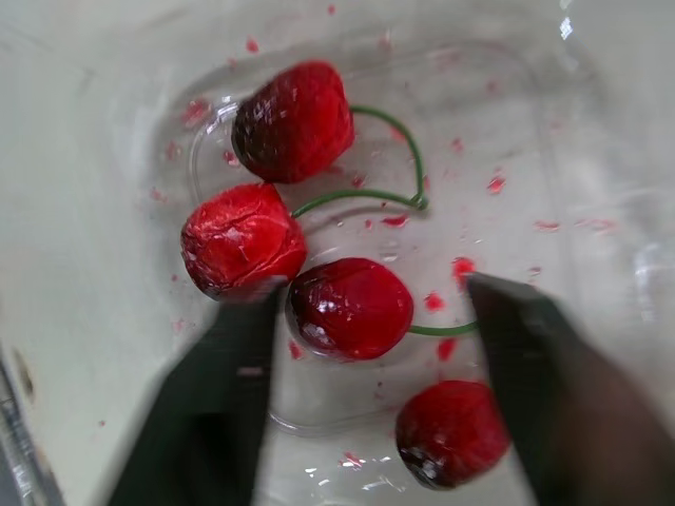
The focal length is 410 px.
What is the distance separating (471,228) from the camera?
11.2 cm

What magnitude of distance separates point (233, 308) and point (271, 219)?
2.5 cm

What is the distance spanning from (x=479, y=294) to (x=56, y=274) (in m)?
0.117

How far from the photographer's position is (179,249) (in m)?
0.121

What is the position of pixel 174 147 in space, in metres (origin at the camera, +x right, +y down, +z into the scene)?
(-0.046, -0.030, 0.116)

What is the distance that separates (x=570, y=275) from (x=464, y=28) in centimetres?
7.1

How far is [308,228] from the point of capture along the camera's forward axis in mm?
115

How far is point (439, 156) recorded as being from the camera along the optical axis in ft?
0.363

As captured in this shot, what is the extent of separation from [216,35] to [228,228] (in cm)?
5.2

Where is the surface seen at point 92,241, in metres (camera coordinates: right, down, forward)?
(-0.069, -0.003, 0.117)

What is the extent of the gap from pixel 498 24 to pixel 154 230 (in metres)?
0.108

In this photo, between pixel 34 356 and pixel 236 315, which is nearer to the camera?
pixel 236 315

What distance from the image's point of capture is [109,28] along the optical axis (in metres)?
0.109

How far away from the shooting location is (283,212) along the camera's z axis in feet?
0.358

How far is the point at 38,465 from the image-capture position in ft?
0.413

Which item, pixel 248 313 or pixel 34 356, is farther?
pixel 34 356

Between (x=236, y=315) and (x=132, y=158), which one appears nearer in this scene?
(x=236, y=315)

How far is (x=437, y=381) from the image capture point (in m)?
0.117

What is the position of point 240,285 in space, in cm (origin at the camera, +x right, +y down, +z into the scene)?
(-2.4, 0.8, 10.5)

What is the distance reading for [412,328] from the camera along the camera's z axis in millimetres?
115

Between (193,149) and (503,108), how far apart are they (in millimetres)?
85
